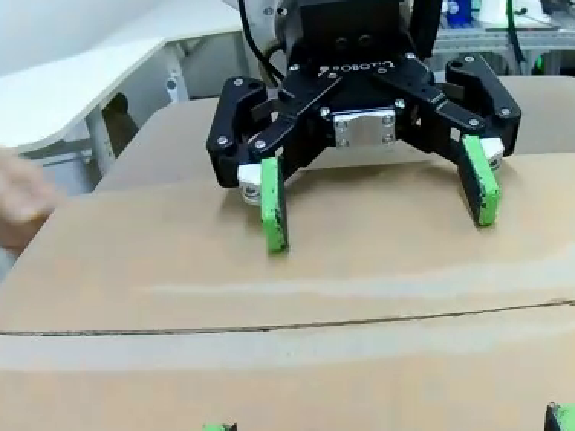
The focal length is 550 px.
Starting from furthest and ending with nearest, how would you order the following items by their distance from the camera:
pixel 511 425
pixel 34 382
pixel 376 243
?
pixel 376 243 → pixel 34 382 → pixel 511 425

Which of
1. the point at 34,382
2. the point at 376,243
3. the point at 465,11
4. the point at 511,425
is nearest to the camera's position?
the point at 511,425

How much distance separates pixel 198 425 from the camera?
15.7 centimetres

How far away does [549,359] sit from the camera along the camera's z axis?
152 mm

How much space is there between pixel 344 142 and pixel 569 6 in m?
1.668

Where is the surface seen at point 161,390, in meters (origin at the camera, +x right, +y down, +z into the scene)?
(-0.042, 0.056, 0.172)

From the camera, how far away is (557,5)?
59.86 inches

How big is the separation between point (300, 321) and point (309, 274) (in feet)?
0.094

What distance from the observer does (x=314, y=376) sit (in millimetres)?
165

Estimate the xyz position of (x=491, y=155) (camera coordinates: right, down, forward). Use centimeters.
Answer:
(8.5, -2.7, 22.1)

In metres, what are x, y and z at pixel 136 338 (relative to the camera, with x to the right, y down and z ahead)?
(-0.056, 0.044, 0.195)

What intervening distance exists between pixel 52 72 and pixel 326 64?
1161mm

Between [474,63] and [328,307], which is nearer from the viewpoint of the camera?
[328,307]

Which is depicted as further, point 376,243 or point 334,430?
point 376,243

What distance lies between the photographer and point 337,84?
0.253 m

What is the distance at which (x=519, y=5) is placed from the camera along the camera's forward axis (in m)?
1.369

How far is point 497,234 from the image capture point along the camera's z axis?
0.703 ft

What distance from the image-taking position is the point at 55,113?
903mm

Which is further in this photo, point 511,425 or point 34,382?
point 34,382

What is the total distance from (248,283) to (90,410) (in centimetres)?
7.7

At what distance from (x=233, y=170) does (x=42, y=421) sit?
13.1 cm

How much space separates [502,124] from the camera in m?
0.226

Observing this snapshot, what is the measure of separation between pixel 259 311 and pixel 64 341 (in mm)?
78
